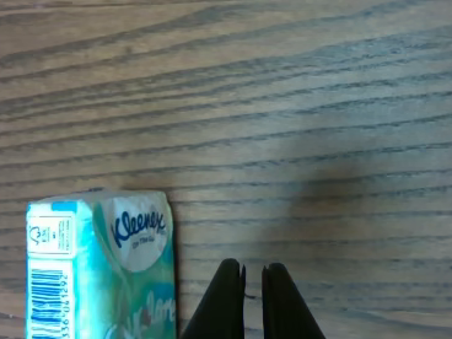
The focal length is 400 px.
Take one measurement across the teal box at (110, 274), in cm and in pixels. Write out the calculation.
Physical size ≈ 5.0 cm
Edge pixels: (27, 274), (173, 274)
Size in the image = 173 - 27 = 146 px
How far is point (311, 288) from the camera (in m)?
0.151
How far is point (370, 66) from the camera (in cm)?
15.6
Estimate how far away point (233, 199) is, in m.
0.159
